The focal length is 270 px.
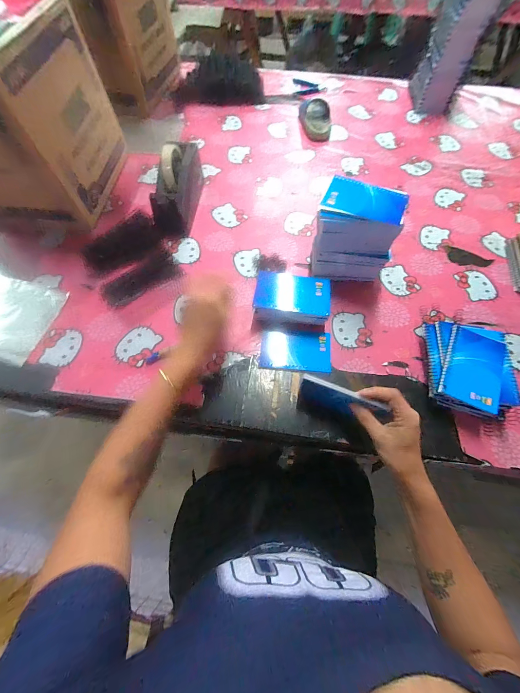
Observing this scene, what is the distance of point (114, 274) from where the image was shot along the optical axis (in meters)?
0.589

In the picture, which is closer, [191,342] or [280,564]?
[280,564]

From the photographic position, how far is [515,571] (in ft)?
3.870

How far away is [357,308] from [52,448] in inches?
66.20

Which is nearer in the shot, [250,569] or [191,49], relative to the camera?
[250,569]

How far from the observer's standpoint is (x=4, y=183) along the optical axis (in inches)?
23.00

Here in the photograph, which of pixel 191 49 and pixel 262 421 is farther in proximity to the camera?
pixel 191 49

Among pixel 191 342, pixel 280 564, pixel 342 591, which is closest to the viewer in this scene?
pixel 342 591

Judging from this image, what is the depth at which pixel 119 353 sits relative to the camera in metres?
0.514

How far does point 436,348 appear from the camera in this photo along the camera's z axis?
1.571 feet

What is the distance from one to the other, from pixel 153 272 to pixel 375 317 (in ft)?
1.563

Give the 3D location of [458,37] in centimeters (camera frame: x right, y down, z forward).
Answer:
(52.0, -81.0, 71.6)

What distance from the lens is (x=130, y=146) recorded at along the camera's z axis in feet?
2.783

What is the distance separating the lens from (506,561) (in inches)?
48.15

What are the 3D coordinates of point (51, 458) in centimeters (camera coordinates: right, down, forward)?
(-109.2, 58.7, 143.0)

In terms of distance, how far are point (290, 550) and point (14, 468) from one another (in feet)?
5.224

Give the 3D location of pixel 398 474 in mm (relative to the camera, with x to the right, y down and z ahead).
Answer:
(189, 176, 374)

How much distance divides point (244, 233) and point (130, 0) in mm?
669

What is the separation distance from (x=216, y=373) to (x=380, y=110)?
1.000m

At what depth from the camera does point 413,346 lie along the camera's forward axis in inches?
20.53

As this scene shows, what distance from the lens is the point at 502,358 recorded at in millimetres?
447

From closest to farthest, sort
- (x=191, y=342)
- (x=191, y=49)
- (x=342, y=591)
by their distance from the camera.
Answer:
(x=342, y=591)
(x=191, y=342)
(x=191, y=49)

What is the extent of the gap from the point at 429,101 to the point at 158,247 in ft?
3.040
